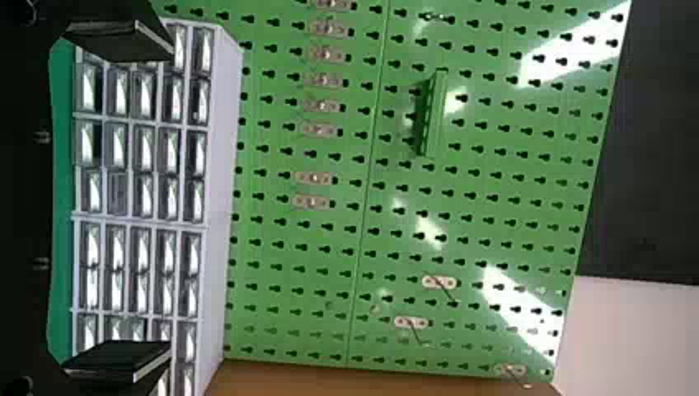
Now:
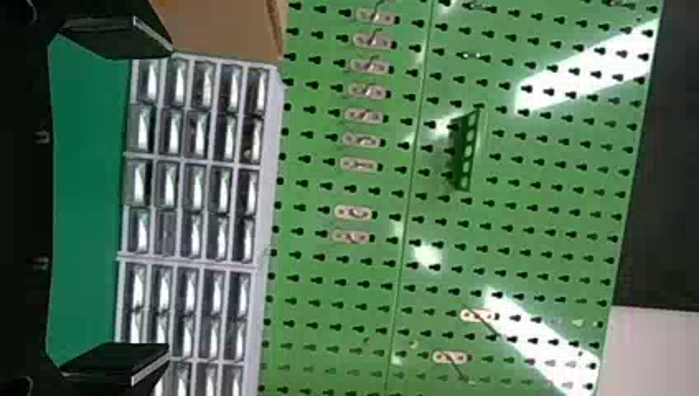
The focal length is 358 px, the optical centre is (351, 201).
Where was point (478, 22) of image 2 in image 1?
out of view
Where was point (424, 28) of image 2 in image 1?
out of view
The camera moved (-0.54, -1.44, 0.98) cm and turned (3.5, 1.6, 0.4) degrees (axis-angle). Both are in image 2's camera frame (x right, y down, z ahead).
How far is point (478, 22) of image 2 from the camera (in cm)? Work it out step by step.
In image 1: out of view, so can't triangulate
Depth ≈ 65.7 cm
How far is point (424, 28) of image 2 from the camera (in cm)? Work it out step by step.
In image 1: out of view, so can't triangulate
Depth ≈ 65.2 cm
